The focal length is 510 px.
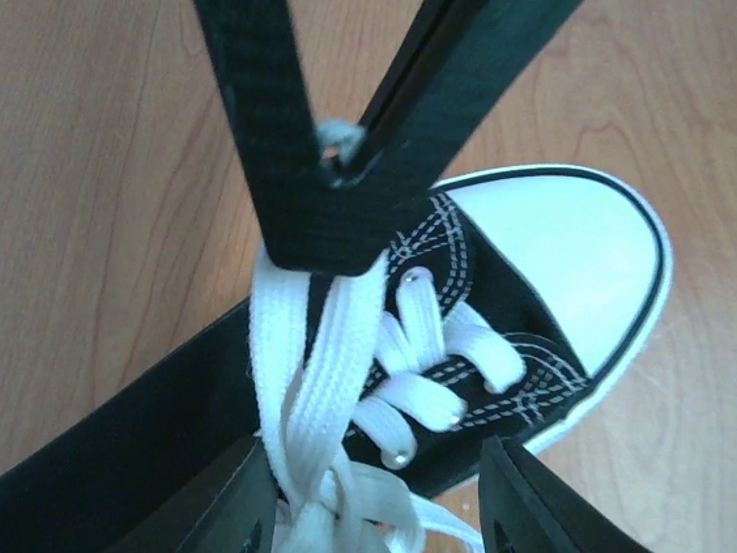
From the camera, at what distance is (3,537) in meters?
0.13

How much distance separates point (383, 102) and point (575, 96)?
0.18m

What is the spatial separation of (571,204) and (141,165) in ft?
0.54

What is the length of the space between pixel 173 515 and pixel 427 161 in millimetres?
56

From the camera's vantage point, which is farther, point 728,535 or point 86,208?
point 86,208

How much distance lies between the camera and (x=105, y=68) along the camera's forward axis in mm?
226

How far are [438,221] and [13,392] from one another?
0.15m

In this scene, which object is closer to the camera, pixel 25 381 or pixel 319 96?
pixel 25 381

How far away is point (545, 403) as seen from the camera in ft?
0.45

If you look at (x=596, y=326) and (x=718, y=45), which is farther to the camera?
(x=718, y=45)

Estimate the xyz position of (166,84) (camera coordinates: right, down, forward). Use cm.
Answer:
(-8.7, -8.3, 22.3)

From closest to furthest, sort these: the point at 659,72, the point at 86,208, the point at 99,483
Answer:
the point at 99,483, the point at 86,208, the point at 659,72

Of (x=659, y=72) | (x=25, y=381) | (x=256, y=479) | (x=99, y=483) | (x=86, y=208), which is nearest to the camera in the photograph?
(x=256, y=479)

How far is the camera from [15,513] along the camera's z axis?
0.13 metres

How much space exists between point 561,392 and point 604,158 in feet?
0.38

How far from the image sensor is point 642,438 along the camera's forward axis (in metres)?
0.17

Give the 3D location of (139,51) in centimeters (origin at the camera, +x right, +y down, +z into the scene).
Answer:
(-10.3, -10.1, 23.0)

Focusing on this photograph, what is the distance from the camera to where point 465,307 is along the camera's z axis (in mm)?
141

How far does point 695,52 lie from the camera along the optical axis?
8.98 inches

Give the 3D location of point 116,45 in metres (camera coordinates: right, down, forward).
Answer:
(-0.113, -0.104, 0.231)

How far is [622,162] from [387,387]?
148 millimetres

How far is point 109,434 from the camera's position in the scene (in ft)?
0.46

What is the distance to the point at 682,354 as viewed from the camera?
17.7cm
